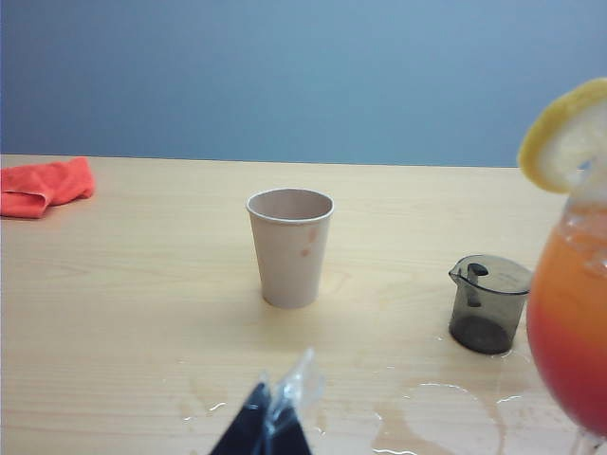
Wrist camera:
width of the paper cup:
6.0 cm
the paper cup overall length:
11.2 cm
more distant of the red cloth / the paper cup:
the red cloth
